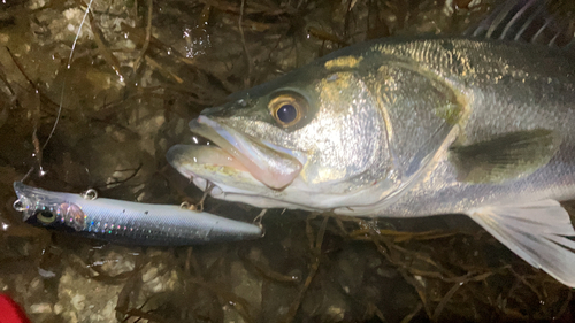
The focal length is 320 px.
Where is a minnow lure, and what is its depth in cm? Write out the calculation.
Location: (127, 218)
Edges: (14, 205), (260, 235)
Size in the image = √((260 - 14)² + (235 - 205)²) = 248 px
True size ≈ 12.3 cm
Depth = focal length · true size / size in the image = 320 · 12.3 / 248 = 15.9 cm
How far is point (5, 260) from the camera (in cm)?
18.7
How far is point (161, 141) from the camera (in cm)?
19.4
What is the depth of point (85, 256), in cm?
19.2
